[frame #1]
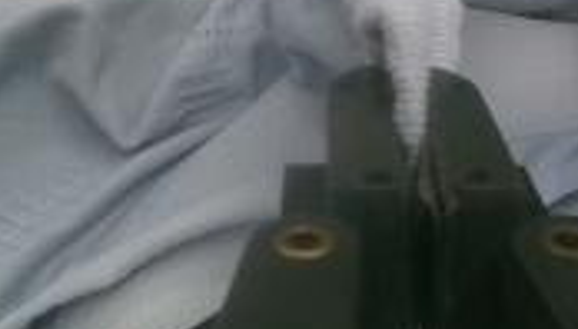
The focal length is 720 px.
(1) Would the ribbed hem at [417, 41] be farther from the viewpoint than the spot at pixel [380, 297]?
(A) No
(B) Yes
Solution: (B)
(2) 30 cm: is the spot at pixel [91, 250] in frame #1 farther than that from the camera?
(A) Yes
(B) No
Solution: (B)
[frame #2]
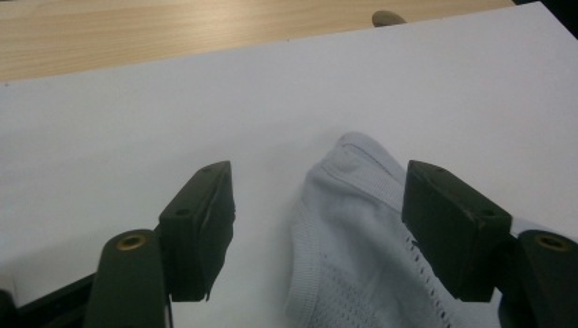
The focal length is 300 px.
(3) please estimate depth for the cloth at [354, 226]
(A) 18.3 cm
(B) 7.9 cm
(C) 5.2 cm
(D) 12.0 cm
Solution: (A)
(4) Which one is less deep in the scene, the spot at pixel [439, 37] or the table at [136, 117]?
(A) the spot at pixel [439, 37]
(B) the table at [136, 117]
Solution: (B)
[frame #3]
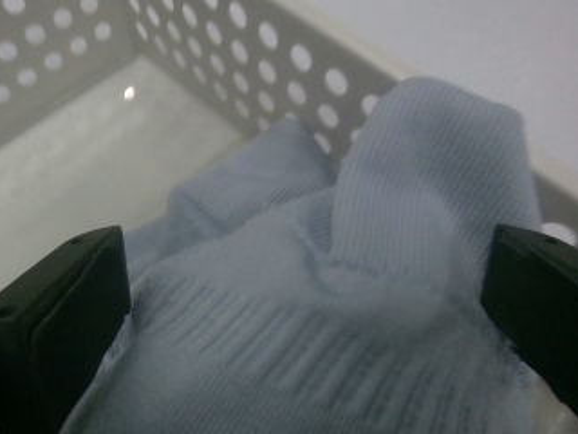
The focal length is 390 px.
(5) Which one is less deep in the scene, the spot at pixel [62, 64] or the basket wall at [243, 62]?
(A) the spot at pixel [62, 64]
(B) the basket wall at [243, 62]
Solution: (B)
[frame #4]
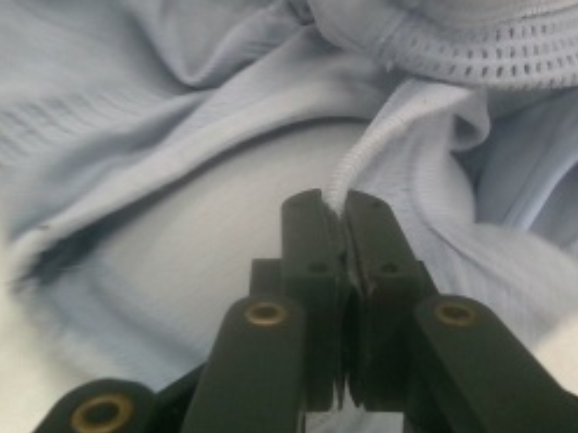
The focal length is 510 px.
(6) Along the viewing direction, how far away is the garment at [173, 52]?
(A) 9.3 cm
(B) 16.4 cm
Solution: (B)
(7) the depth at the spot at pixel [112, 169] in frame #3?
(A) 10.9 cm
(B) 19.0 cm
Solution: (B)
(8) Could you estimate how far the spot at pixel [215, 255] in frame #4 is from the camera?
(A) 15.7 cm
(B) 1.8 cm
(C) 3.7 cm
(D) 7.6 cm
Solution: (A)
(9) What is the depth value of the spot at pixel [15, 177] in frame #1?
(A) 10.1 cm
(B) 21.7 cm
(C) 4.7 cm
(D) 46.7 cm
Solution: (B)
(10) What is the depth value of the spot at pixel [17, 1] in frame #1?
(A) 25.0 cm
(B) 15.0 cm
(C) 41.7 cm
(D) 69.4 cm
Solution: (A)
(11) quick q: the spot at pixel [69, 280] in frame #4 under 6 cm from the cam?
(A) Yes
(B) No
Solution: (B)
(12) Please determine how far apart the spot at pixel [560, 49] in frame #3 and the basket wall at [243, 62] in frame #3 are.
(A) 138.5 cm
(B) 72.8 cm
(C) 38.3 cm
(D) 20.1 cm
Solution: (D)
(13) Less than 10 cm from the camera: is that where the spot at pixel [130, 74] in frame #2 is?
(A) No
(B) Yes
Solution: (A)
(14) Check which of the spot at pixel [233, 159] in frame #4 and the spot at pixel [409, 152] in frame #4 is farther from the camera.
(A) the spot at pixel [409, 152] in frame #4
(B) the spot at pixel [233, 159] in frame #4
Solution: (B)
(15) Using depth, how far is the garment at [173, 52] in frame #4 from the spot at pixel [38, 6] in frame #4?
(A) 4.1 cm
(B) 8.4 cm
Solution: (A)
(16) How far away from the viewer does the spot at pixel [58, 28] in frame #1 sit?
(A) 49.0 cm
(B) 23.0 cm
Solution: (B)
